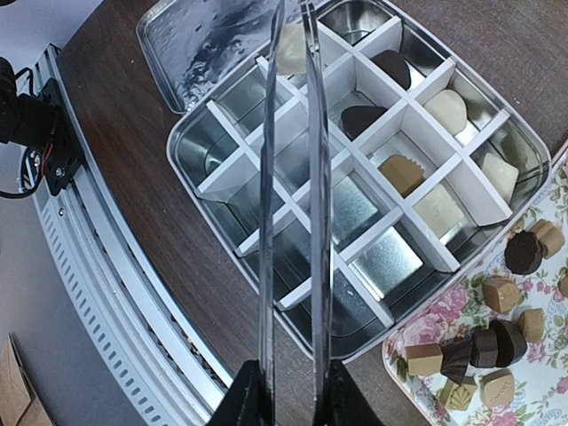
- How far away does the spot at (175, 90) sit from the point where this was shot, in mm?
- 257 millimetres.
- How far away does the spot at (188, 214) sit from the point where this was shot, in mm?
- 242 millimetres.
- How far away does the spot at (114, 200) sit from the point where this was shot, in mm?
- 268 millimetres.
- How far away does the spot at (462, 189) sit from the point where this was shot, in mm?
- 166 millimetres.
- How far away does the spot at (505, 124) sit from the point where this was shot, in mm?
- 147 millimetres.
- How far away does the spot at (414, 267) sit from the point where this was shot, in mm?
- 187 millimetres.
